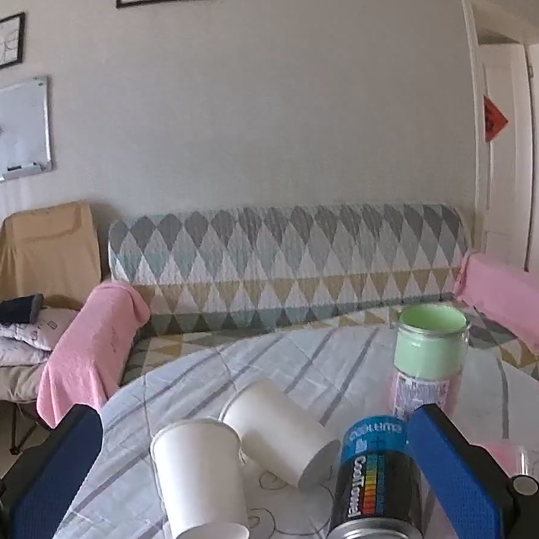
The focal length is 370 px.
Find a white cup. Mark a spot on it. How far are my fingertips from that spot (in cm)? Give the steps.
Where the fingertips would meet: pixel (251, 396), depth ≈ 13.1 cm
White cup: pixel (283, 437), depth ≈ 27.3 cm
Ahead = object depth − fingertip depth = 27.3 − 13.1 = 14.2 cm
Right of the fingertips ≈ 2.4 cm
Down from the fingertips ≈ 7.1 cm
Distance = √(ahead² + right² + down²) = √(14.2² + 2.4² + 7.1²) = 16.1 cm
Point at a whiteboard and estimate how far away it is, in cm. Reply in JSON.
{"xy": [18, 149], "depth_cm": 127.5}
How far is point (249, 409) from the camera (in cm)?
29.3
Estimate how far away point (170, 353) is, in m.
1.199
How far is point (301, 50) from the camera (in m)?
1.330
